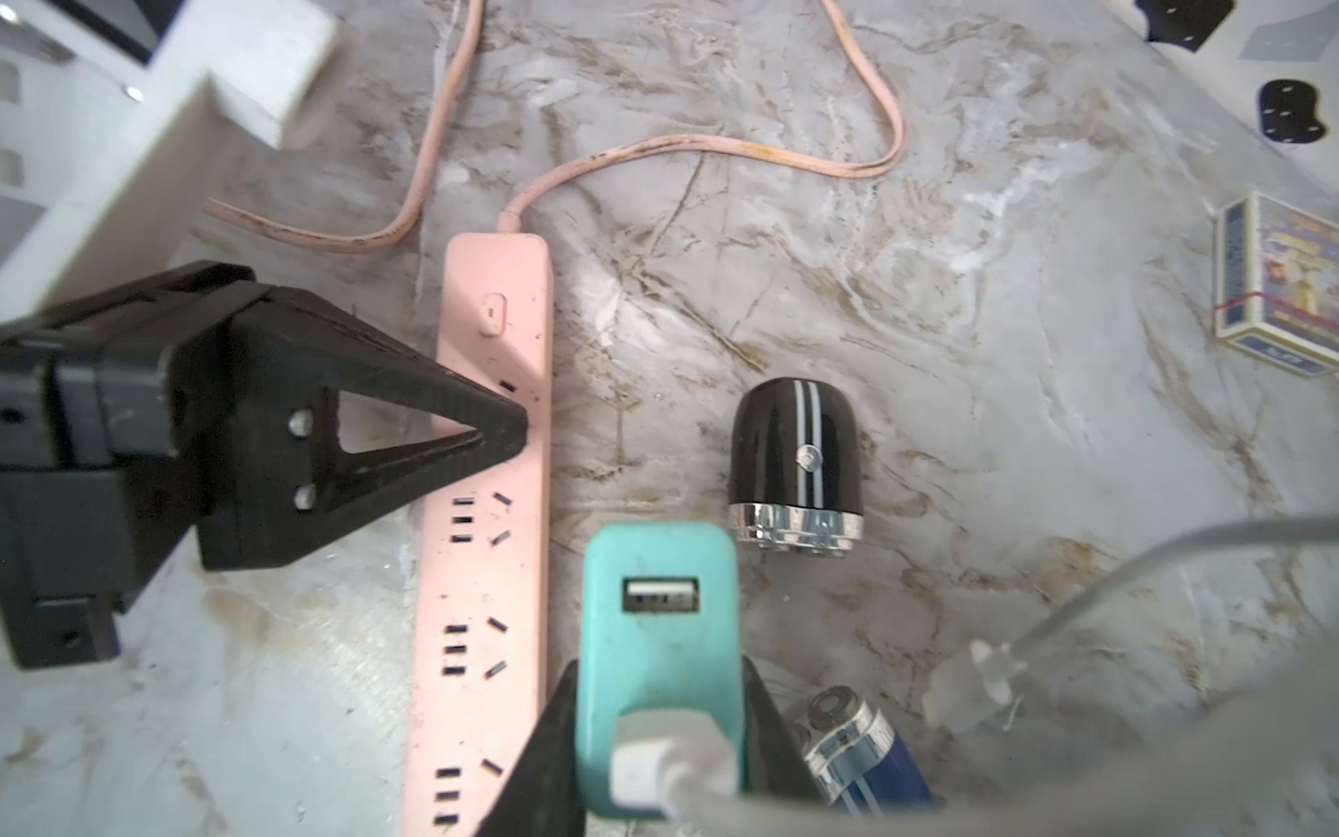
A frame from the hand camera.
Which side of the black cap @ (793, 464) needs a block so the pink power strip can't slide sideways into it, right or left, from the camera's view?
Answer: left
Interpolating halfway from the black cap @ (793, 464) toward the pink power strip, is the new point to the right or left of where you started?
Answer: left
